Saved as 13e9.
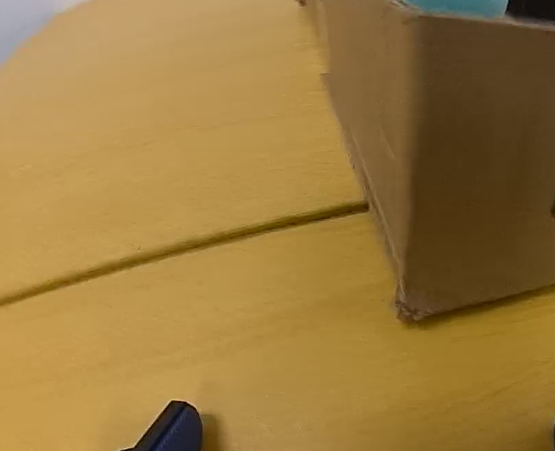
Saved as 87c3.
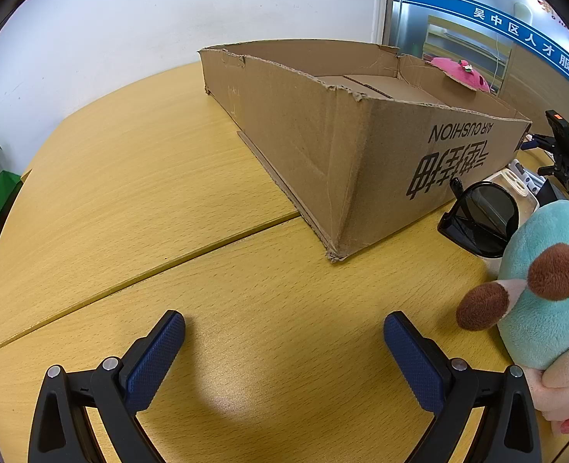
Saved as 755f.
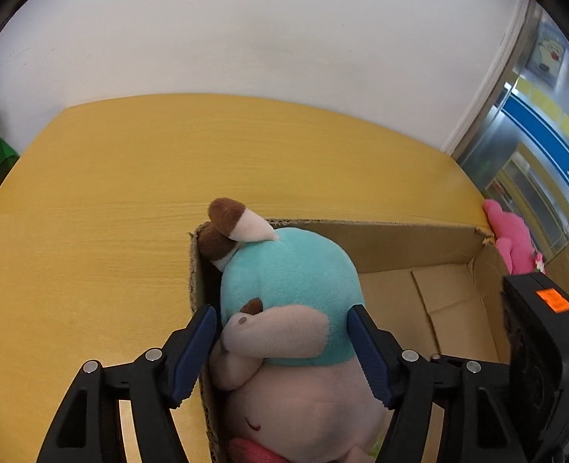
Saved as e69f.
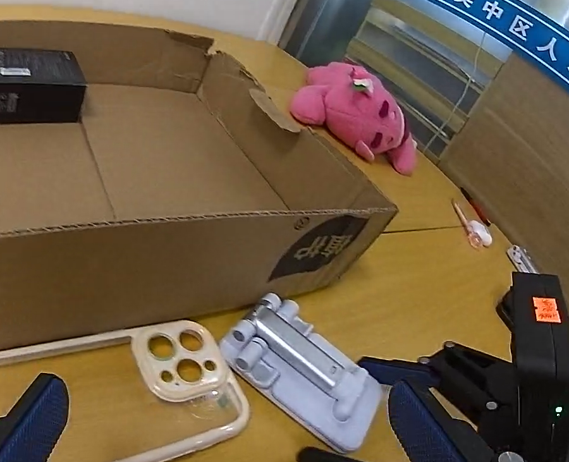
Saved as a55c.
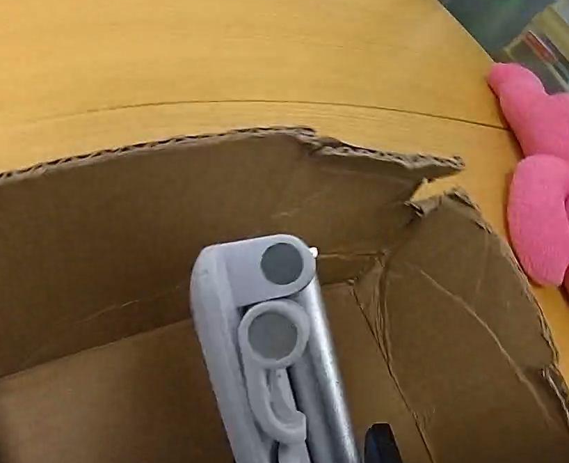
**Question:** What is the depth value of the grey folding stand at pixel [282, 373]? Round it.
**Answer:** Approx. 0.08 m.

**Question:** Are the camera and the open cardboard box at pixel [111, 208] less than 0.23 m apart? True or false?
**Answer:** True.

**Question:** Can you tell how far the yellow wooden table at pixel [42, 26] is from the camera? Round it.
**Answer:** Approx. 0.23 m.

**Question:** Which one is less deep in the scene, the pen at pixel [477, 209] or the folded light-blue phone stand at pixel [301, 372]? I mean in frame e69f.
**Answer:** The folded light-blue phone stand.

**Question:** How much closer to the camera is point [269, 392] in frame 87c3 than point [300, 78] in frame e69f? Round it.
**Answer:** 0.76 m.

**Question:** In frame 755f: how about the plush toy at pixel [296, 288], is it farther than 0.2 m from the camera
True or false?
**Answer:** False.

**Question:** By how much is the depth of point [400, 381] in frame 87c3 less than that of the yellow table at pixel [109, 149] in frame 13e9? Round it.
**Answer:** 0.13 m.

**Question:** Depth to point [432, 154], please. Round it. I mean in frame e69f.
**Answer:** Approx. 0.87 m.

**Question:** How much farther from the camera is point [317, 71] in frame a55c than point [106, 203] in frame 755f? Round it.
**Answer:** 0.09 m.

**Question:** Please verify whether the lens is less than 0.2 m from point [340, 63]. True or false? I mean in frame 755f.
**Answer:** False.

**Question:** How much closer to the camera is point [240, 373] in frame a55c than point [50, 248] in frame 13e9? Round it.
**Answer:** 0.10 m.

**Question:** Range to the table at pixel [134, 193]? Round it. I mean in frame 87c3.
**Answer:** Approx. 0.16 m.

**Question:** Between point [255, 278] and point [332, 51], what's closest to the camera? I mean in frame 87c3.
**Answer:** Point [255, 278].

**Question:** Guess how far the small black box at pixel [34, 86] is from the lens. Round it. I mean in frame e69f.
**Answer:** Approx. 0.27 m.

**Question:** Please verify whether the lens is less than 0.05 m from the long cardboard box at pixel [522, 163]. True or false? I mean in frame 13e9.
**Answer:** False.

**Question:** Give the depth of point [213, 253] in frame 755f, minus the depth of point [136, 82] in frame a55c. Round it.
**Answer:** -0.12 m.

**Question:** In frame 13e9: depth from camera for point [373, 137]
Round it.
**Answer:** Approx. 0.12 m.

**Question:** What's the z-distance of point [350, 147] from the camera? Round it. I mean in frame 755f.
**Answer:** Approx. 0.47 m.

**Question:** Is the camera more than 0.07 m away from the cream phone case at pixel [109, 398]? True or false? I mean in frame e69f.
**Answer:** True.

